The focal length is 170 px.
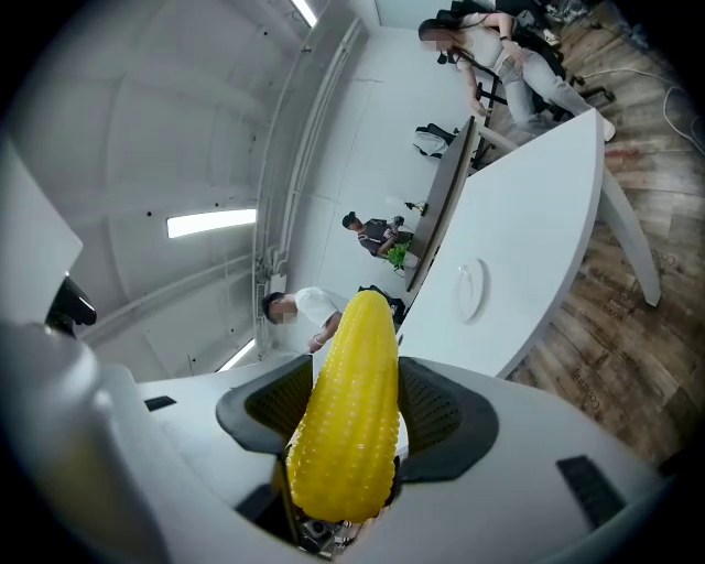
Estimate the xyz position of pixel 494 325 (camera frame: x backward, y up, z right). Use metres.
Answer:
(-0.240, -0.086, 0.250)

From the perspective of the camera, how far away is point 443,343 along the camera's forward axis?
1.297ft

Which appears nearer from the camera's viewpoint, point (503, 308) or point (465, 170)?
point (503, 308)

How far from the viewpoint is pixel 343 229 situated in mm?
3294

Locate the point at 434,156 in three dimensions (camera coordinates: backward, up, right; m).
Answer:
(-2.266, 2.007, 1.346)

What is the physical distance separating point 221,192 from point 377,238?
9.038 feet

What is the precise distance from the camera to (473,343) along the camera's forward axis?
279mm

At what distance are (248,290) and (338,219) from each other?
8.930 ft

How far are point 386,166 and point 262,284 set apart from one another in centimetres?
331.1

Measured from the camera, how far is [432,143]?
6.892 feet

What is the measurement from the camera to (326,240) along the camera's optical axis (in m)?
3.479

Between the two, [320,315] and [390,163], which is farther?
[390,163]

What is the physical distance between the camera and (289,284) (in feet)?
13.828

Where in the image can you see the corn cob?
(349,408)

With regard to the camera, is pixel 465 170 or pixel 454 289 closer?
pixel 454 289

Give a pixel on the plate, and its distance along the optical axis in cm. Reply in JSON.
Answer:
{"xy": [470, 289], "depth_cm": 34.5}

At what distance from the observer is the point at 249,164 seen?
2.542m

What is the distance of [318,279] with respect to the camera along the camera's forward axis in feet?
12.714

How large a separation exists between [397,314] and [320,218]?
95.72 inches
